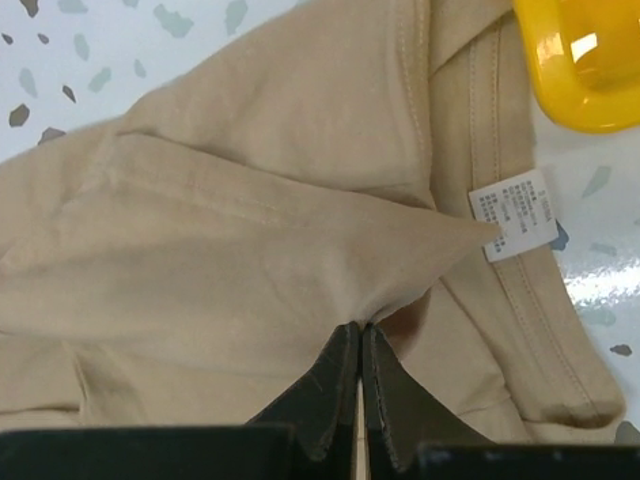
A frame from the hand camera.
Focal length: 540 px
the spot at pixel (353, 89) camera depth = 219 millimetres
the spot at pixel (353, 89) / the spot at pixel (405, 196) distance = 48 millimetres
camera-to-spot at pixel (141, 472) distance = 32 millimetres
